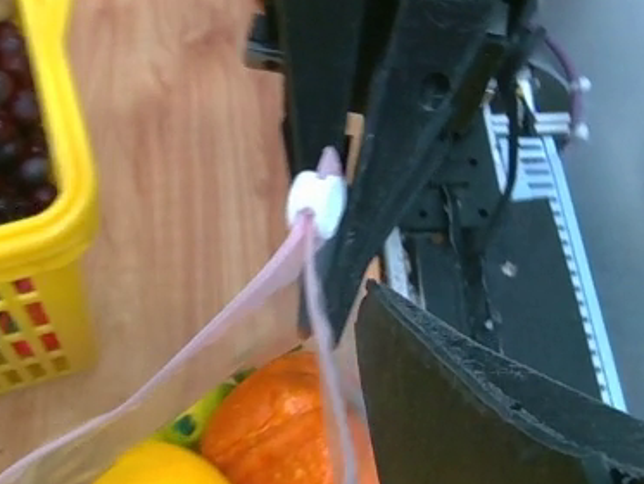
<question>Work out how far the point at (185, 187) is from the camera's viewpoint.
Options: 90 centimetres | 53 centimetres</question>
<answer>53 centimetres</answer>
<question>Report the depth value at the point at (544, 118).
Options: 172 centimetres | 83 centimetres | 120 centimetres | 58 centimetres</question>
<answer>58 centimetres</answer>
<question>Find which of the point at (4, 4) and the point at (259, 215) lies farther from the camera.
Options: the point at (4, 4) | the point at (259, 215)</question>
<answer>the point at (259, 215)</answer>
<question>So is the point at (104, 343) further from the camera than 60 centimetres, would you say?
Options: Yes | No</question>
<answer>No</answer>
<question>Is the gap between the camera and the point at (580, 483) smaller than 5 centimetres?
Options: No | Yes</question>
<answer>No</answer>
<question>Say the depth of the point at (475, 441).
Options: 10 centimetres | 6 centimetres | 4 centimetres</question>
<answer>10 centimetres</answer>
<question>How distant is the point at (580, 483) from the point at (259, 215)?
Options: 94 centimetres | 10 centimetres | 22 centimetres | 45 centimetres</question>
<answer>45 centimetres</answer>
